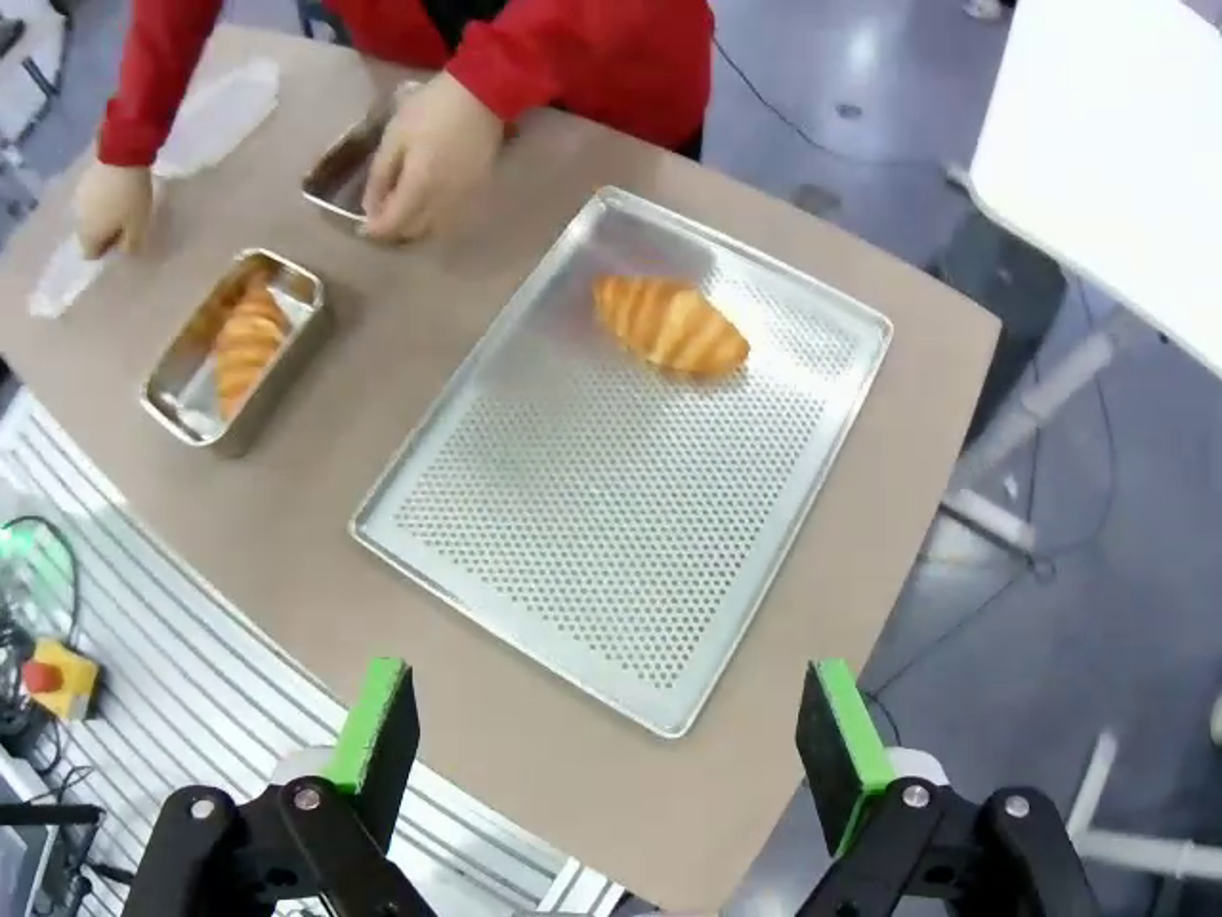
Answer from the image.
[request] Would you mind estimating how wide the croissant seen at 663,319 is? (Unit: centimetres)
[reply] Best guess: 7.1 centimetres.
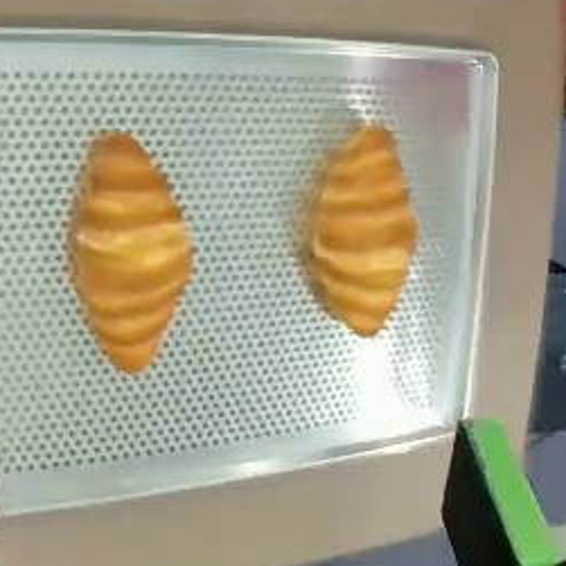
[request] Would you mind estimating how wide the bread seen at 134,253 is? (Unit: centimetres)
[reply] Best guess: 7.2 centimetres.
